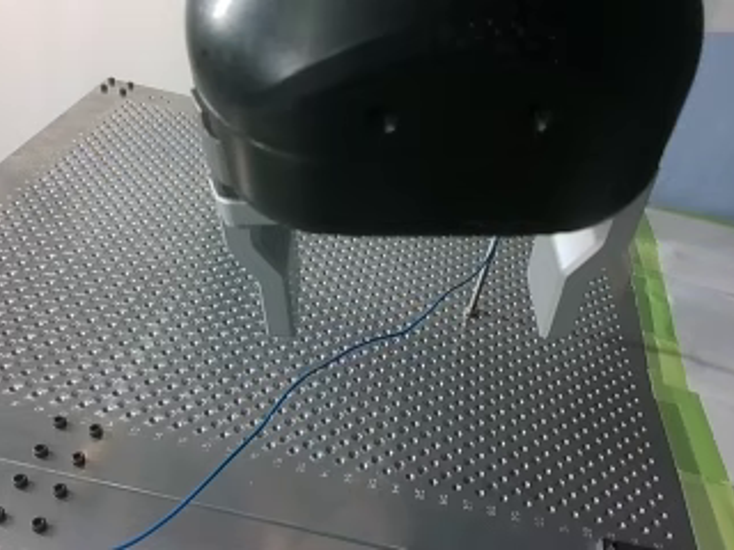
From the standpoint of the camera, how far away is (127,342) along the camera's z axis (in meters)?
0.65

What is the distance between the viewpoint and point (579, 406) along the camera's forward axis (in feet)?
2.25

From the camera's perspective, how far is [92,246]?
0.76 meters

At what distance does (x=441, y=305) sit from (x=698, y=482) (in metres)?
0.30

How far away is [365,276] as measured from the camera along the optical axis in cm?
80.1

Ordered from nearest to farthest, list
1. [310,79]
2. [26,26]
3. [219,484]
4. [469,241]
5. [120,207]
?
[310,79], [219,484], [120,207], [469,241], [26,26]

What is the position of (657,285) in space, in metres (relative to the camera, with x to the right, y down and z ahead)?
(0.372, 0.013, 0.898)

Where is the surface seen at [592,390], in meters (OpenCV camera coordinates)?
(0.230, 0.118, 0.708)

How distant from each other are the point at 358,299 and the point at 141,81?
1.10 meters

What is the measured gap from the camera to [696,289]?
913mm

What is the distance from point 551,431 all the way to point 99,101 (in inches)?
31.39

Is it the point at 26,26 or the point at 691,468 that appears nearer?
the point at 691,468

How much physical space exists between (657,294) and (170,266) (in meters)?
0.59

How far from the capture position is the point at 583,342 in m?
0.77

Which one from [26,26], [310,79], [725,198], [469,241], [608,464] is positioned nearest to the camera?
[310,79]

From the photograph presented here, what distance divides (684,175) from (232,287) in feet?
2.93

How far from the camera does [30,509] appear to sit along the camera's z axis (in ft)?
1.62

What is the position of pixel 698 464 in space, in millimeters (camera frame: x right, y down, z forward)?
(310, 177, 651)

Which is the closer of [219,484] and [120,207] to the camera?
[219,484]

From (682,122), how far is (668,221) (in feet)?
1.12

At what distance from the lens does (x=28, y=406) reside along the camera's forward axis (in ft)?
1.86

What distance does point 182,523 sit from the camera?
50.7 cm

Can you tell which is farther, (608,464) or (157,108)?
(157,108)
